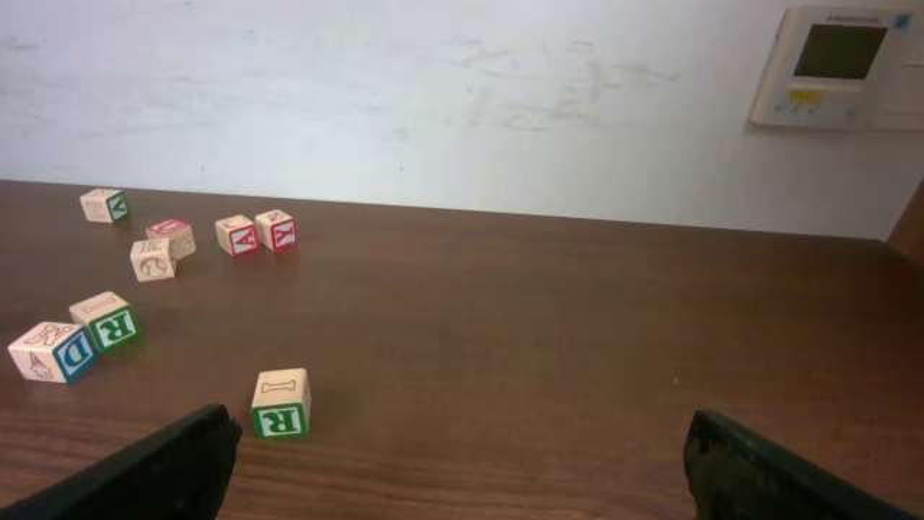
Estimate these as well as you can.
### If the green-faced cube at [104, 312] were knocked straight sideways toward the closer of the photo's left and right edges, which edge would it head for, left or right?
left

### If a grayscale depth render shows close things white and distant things black, which would be whiter, the pale-wood lettered cube at [280, 406] or the pale-wood block at [152, 259]?
the pale-wood lettered cube

### If an ultrasonic sensor beside the lens pinged both, which echo would return first: the pale-wood block at [152, 259] or the pale-wood lettered cube at [280, 406]?
the pale-wood lettered cube

### If this photo were rotated a quarter turn clockwise, would the pale-wood lettered cube at [280, 406] end up above or below the green-faced cube at [104, 312]?
below

### Moving the pale-wood lettered cube at [280, 406] away from the photo's centre by pulling: which side is the puller on, left or right?
left

